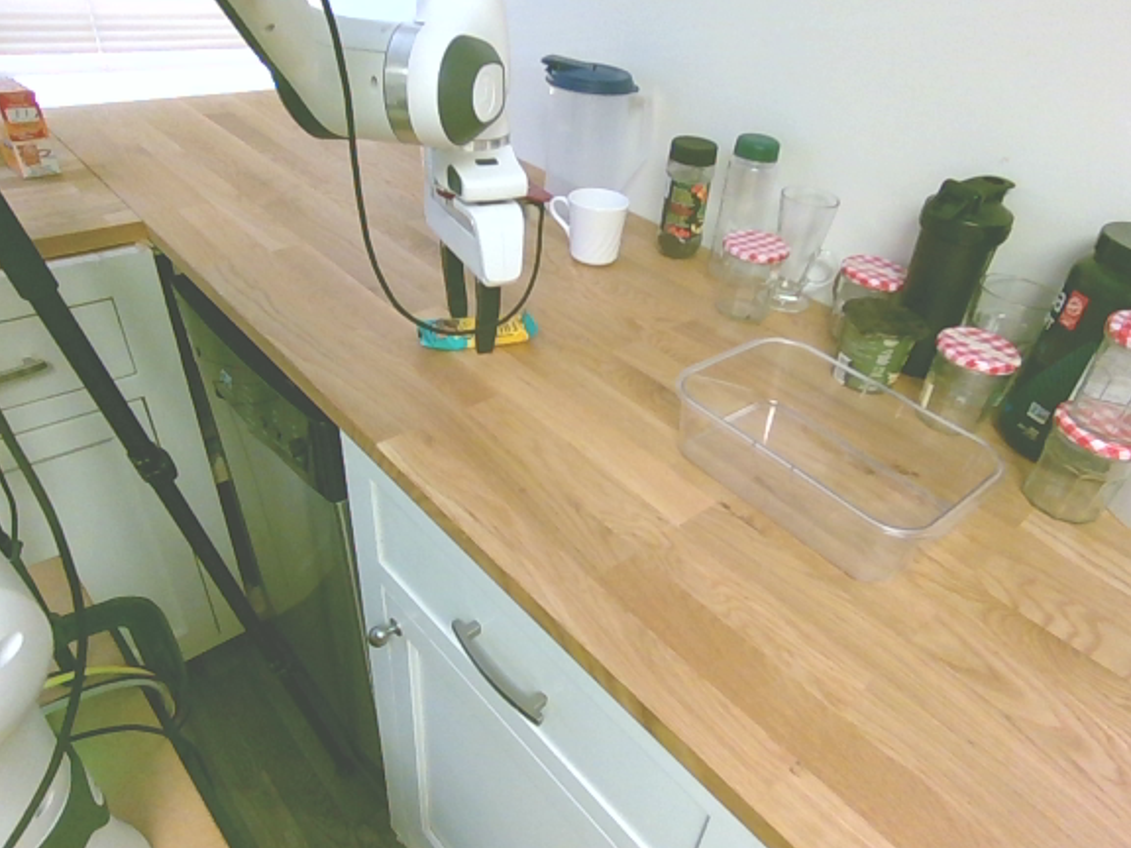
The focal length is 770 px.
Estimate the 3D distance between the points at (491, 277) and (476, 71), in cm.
18.3
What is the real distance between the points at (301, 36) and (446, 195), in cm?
19.9
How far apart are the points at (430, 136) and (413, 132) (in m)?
0.015
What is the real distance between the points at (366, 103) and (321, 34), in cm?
6.0
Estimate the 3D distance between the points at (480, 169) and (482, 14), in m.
0.125
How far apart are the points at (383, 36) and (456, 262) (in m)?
0.279
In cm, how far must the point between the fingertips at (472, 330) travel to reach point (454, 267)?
7.2
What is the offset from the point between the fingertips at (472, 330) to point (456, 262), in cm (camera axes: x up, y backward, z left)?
7.5, 1.0, 1.6
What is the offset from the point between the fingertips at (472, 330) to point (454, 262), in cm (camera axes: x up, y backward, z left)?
7.5, 1.1, 1.8
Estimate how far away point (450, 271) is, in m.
0.866
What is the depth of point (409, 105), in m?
0.615
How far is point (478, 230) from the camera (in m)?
0.715
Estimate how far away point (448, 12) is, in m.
0.629
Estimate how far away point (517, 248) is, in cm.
73.4
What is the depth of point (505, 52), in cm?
70.0
